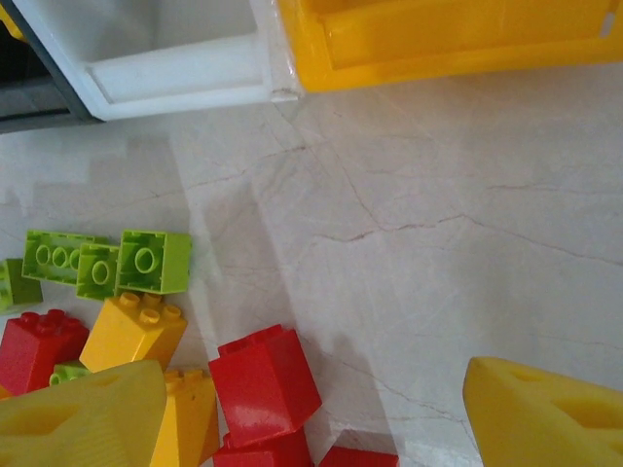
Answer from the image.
<question>camera to the red lego at column 265, row 382 distance pls
Use centimetres.</question>
<answer>15.9 cm</answer>
<question>Report the depth value at the yellow brick at column 191, row 413. Use centimetres.</question>
<answer>18.5 cm</answer>
<question>Which object, the surface at column 501, row 234 or the surface at column 203, row 188, has more distance to the camera?</question>
<answer>the surface at column 203, row 188</answer>
<question>What's the straight distance from the yellow brick at column 191, row 413 over to the surface at column 270, row 42? Use centimetres.</question>
<answer>17.2 cm</answer>
<question>Report the depth value at the surface at column 270, row 42. Use centimetres.</question>
<answer>14.8 cm</answer>
<question>closer one? the surface at column 198, row 41 / the surface at column 601, row 156</question>
<answer>the surface at column 601, row 156</answer>
<question>Please report the distance between the lens and the surface at column 113, row 273. Use centimetres.</question>
<answer>21.2 cm</answer>
<question>Is the surface at column 229, row 215 less than 9 cm away from where the picture was taken? Answer yes or no.</question>
<answer>no</answer>
